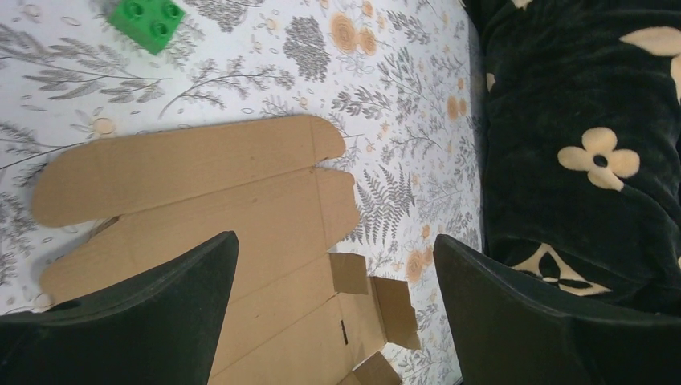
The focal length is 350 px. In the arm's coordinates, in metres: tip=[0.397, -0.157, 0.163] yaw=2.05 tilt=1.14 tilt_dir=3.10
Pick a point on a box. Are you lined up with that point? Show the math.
Box: at (316, 316)
Going straight down, the gripper lands at: (185, 226)
Gap right in the picture: about 0.134 m
Gap up in the picture: about -0.097 m
Picture right, in the arm's axes = (cos(yaw), sin(yaw)) = (cos(2.05), sin(2.05)) = (-0.461, 0.887)
Picture up, in the arm's axes = (-sin(yaw), cos(yaw)) = (-0.887, -0.461)
Move = gap right * picture right + gap up * picture up = 0.134 * (-0.461, 0.887) + (-0.097) * (-0.887, -0.461) = (0.024, 0.164) m
Target = tip + move = (0.397, -0.157) + (0.024, 0.164) = (0.421, 0.007) m
Distance to move = sqrt(0.024^2 + 0.164^2) = 0.166 m
Lined up (within 0.02 m)? 0.166 >= 0.02, so no
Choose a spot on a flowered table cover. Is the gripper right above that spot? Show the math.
Flowered table cover: at (360, 63)
Going straight down, the gripper lands at: (185, 226)
Gap right in the picture: about 0.192 m
Gap up in the picture: about 0.179 m
Picture right, in the arm's axes = (cos(yaw), sin(yaw)) = (cos(2.05), sin(2.05)) = (-0.461, 0.887)
Picture up, in the arm's axes = (-sin(yaw), cos(yaw)) = (-0.887, -0.461)
Move = gap right * picture right + gap up * picture up = 0.192 * (-0.461, 0.887) + 0.179 * (-0.887, -0.461) = (-0.247, 0.088) m
Target = tip + move = (0.397, -0.157) + (-0.247, 0.088) = (0.150, -0.069) m
Distance to move = sqrt((-0.247)^2 + 0.088^2) = 0.262 m
Lined up (within 0.02 m)? 0.262 >= 0.02, so no
